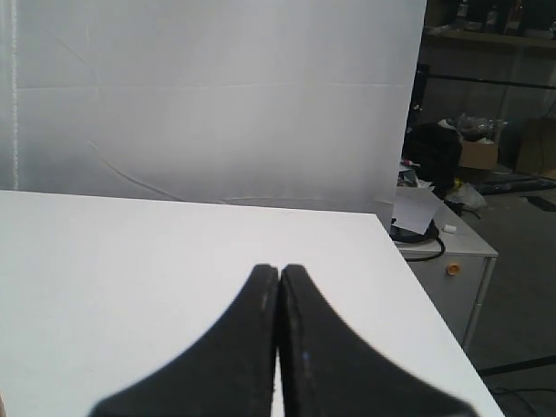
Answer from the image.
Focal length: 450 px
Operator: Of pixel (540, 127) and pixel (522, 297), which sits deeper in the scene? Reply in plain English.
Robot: Pixel (540, 127) sits farther back.
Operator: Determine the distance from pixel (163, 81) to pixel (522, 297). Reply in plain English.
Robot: ~73.9 inches
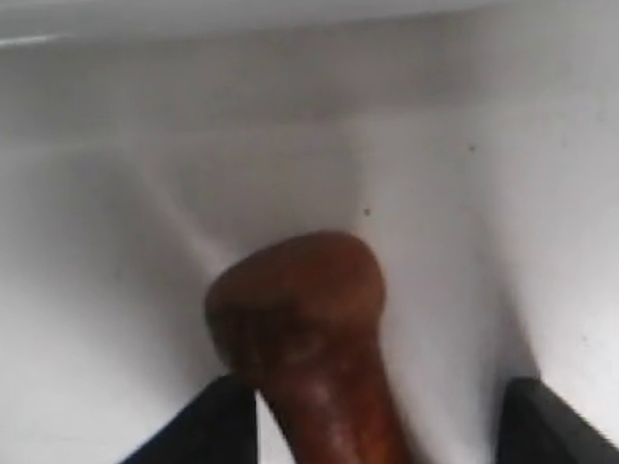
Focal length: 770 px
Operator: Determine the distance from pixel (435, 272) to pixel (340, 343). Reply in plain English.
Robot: ~0.7 inches
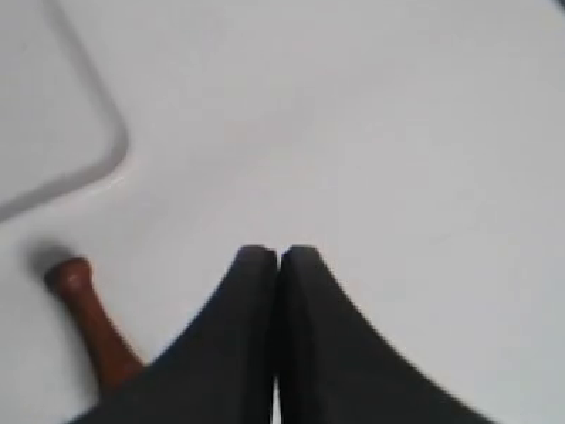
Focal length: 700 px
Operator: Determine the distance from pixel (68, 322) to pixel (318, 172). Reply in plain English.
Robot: ~6.5 inches
